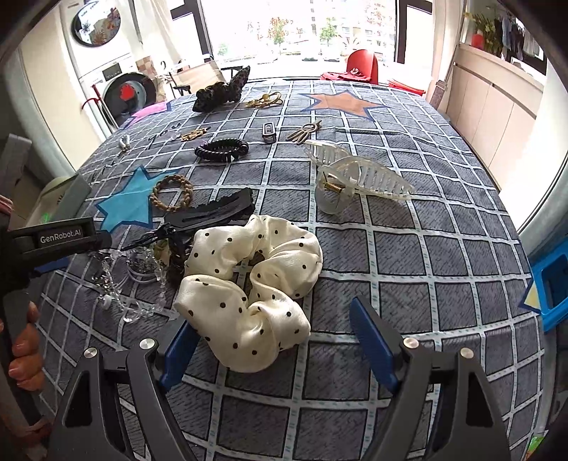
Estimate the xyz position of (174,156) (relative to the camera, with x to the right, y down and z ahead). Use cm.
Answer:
(-13.3, -11.0, 24.1)

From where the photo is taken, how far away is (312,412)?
0.291ft

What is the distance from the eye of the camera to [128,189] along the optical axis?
0.724 ft

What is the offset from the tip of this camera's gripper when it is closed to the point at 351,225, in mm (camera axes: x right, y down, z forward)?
(53, -49, 24)

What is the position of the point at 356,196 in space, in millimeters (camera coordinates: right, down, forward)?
(64, -38, 168)

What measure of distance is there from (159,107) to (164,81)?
143.2cm

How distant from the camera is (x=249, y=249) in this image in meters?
0.119

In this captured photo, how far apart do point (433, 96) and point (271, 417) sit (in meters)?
2.081

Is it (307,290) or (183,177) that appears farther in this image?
(183,177)

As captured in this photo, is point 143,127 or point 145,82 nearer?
point 143,127

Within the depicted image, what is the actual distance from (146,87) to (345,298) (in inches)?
79.45

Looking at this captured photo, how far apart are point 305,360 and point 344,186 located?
116mm

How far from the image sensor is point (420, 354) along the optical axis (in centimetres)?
6.1

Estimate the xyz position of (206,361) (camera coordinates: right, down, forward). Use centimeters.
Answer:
(-4.2, 6.9, 10.9)

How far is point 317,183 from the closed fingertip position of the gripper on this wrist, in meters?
0.091

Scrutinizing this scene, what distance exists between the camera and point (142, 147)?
0.286 metres

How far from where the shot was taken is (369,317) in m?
0.090

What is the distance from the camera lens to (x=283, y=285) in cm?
11.3

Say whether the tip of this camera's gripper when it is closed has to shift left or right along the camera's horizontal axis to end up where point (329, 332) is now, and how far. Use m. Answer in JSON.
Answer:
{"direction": "right", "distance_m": 0.028}

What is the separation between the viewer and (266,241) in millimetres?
126

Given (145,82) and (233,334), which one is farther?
(145,82)

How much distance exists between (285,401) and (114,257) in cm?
18.3

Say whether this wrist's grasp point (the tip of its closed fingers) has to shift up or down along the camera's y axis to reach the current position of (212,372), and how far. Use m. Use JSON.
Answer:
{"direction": "down", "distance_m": 0.038}

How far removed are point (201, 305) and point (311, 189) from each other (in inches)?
5.10

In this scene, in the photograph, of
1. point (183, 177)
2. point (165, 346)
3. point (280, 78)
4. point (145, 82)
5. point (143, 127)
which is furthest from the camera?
point (280, 78)

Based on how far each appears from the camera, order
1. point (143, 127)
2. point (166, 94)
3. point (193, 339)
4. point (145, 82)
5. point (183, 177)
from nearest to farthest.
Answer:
point (193, 339)
point (183, 177)
point (143, 127)
point (145, 82)
point (166, 94)

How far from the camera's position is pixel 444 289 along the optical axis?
11.5cm
